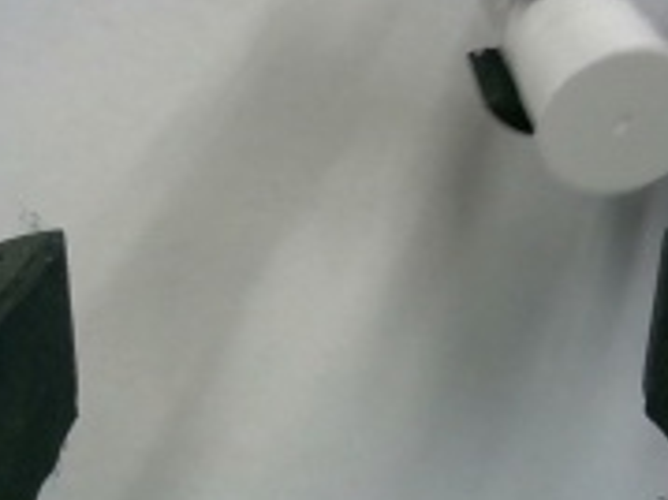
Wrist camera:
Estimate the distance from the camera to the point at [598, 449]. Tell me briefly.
The camera is 205 millimetres from the point at [598, 449].

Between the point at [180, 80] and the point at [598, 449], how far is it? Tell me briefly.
Looks like 142 millimetres.

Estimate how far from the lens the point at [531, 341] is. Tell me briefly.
Depth: 212 millimetres.

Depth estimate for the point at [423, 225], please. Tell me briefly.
Depth: 217 millimetres.

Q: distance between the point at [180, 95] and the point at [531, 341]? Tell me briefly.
I'd say 111 millimetres.

